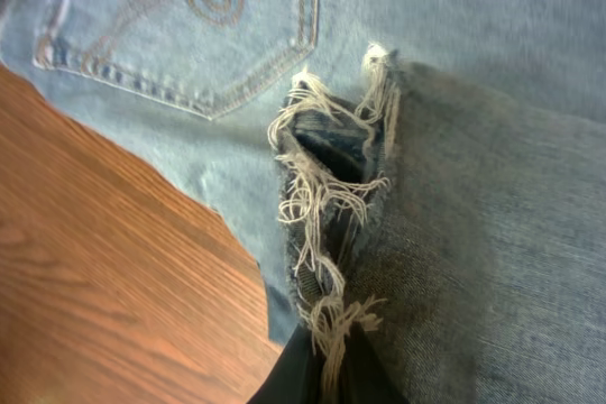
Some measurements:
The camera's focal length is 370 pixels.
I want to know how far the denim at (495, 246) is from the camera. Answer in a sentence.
Relative to the camera, the denim at (495, 246) sits at a depth of 5.9 inches.

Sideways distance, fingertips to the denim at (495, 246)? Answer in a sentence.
In the left-right direction, the denim at (495, 246) is displaced from the claw by 2.7 inches right.

